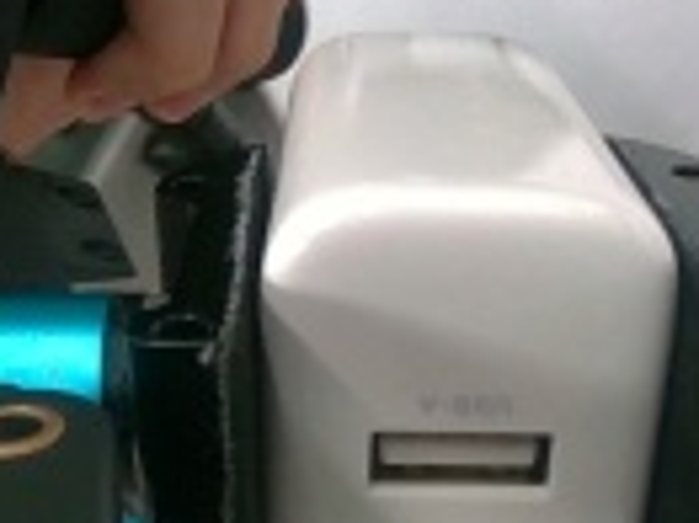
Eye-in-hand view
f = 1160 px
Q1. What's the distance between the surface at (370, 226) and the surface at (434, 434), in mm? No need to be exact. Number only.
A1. 18

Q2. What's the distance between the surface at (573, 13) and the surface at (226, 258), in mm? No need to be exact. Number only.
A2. 213

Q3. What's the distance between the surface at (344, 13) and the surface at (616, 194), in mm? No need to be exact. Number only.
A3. 326

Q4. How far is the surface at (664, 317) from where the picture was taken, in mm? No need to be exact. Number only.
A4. 90

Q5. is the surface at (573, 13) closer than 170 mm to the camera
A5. no

